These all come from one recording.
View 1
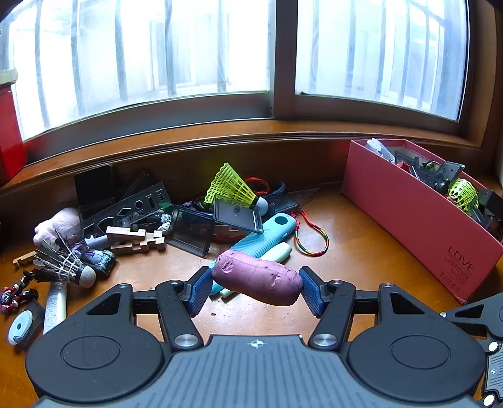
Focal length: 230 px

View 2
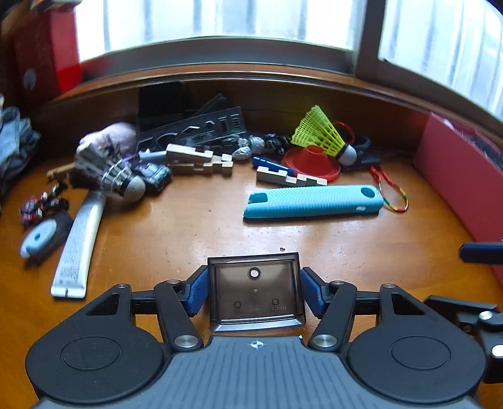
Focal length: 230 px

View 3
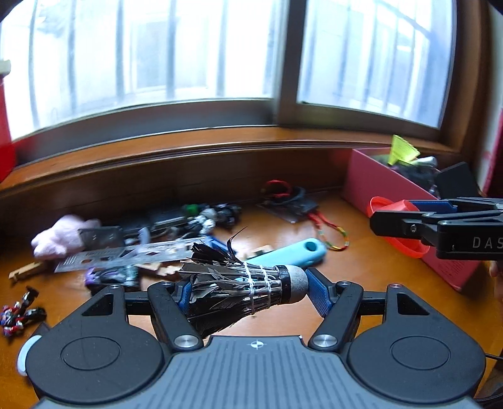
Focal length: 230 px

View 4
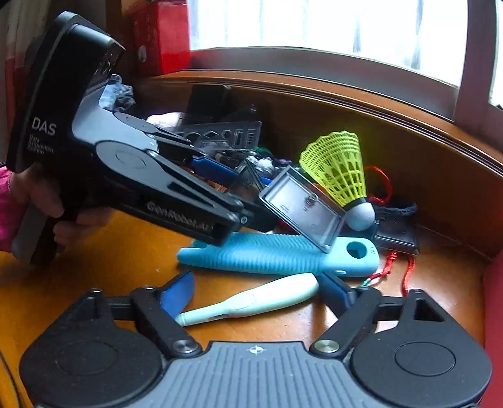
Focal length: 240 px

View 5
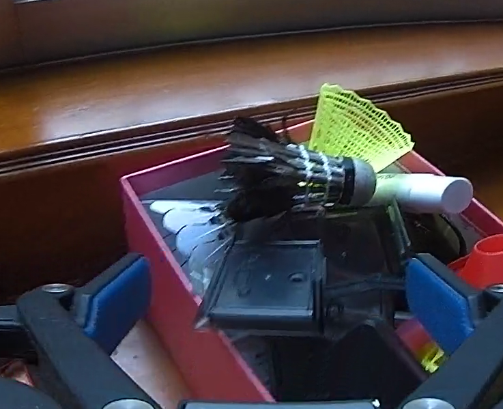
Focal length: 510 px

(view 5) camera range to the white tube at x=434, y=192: 24.8 centimeters
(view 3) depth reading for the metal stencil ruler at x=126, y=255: 23.7 centimeters
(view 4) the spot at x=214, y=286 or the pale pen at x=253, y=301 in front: the pale pen at x=253, y=301
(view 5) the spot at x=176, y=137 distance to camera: 29.9 centimeters
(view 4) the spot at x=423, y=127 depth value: 17.8 centimeters
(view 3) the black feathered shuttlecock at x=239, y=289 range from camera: 11.4 centimeters
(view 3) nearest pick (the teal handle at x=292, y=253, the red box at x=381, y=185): the teal handle
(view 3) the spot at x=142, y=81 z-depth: 41.3 centimeters
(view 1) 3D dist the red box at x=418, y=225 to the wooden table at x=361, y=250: 8.5 centimeters
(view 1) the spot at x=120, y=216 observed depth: 28.0 centimeters
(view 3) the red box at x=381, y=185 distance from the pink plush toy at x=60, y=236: 47.7 centimeters
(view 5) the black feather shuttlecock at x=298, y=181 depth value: 23.8 centimeters
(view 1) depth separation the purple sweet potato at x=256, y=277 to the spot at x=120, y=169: 16.0 centimeters
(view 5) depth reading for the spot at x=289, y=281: 20.0 centimeters
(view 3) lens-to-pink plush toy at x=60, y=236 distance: 22.6 centimeters
